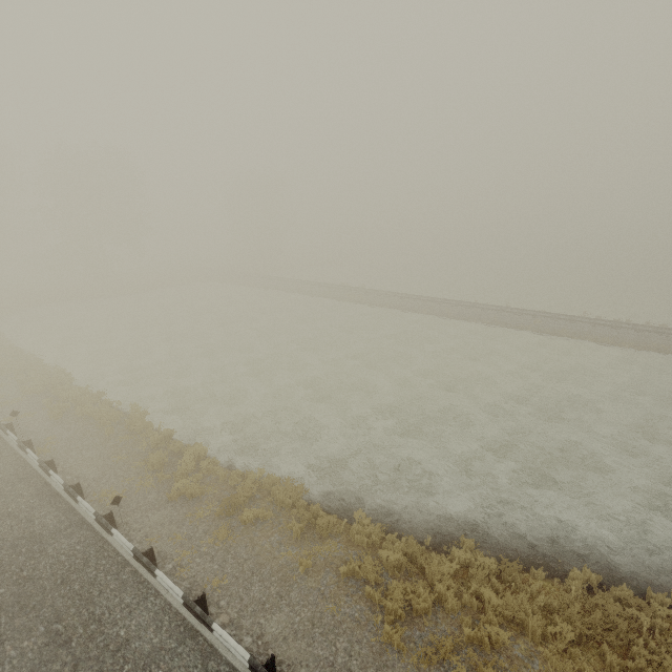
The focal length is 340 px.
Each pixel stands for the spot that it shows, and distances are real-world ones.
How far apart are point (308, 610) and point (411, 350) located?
774 inches

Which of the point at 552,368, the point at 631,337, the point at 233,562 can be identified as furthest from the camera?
the point at 631,337

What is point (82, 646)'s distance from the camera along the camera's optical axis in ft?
22.9

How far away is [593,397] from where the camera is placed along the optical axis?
60.5 feet

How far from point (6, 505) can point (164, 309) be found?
28.0m

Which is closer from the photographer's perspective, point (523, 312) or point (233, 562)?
point (233, 562)

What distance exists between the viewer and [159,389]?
756 inches

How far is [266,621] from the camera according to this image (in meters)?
7.64

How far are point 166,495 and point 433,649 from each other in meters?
8.56

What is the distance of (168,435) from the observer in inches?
553

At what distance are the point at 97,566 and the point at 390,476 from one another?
909 cm

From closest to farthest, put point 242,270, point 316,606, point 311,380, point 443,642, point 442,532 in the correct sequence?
point 443,642 < point 316,606 < point 442,532 < point 311,380 < point 242,270

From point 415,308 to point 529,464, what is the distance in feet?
73.7

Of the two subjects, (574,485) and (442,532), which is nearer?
(442,532)

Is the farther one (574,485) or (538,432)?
(538,432)

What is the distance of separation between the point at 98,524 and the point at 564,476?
15.9m
